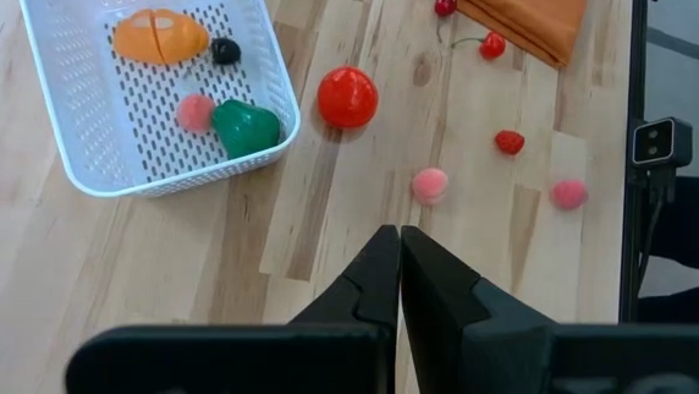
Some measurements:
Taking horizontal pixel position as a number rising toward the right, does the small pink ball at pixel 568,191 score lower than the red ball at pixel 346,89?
No.
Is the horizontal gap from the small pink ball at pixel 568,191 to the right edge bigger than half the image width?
No.
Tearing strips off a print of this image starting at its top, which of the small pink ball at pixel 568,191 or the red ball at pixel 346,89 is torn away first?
The red ball.
